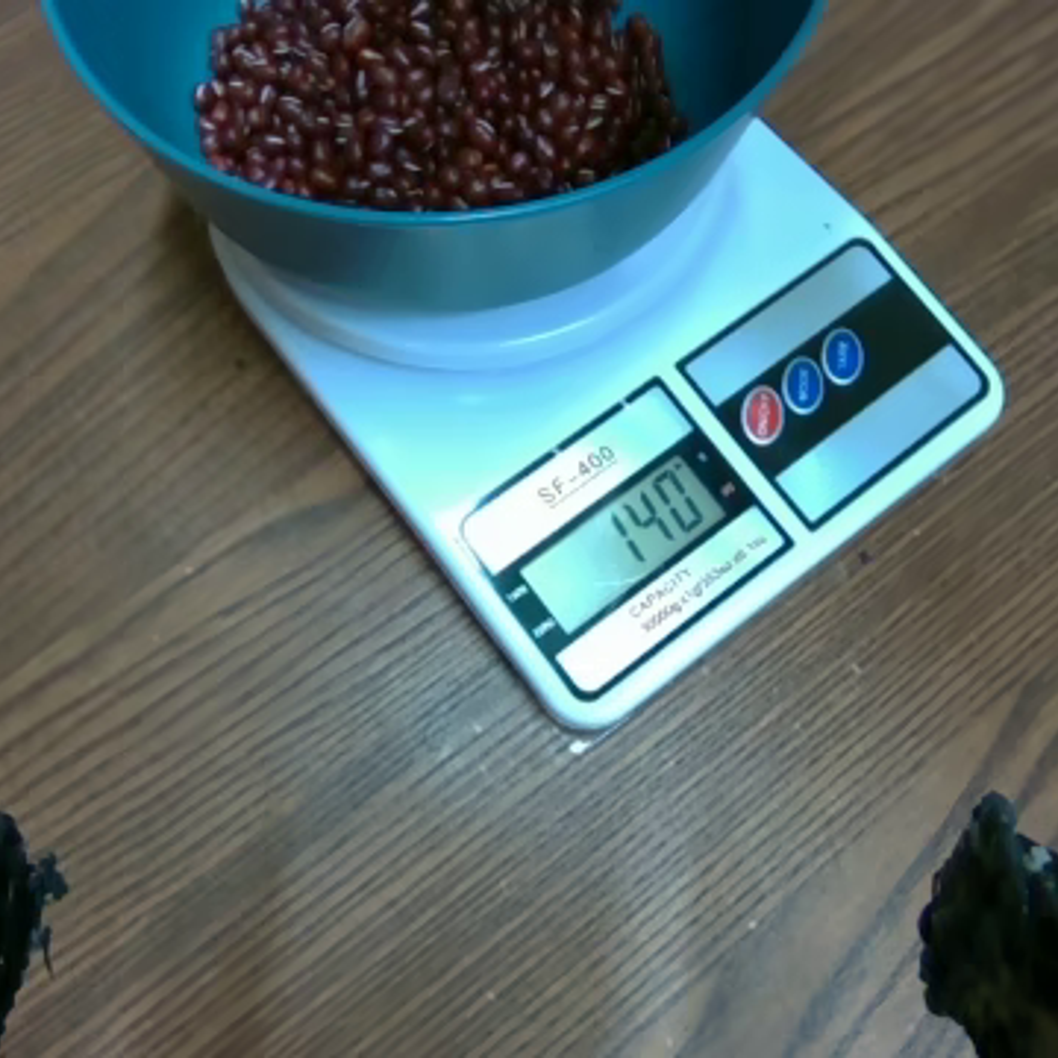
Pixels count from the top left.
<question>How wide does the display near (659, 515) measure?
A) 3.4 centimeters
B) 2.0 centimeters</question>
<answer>B)</answer>
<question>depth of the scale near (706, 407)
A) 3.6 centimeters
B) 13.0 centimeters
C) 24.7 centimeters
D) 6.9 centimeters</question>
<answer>C)</answer>
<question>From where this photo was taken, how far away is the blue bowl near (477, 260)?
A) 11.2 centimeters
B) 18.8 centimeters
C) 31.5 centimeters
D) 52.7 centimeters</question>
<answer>B)</answer>
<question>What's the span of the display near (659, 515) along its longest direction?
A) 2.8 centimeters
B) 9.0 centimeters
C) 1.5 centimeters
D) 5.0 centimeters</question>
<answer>D)</answer>
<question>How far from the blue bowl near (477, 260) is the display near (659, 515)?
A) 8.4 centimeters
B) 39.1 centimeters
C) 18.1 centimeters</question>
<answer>A)</answer>
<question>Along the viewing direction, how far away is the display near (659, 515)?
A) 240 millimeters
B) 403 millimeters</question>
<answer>A)</answer>
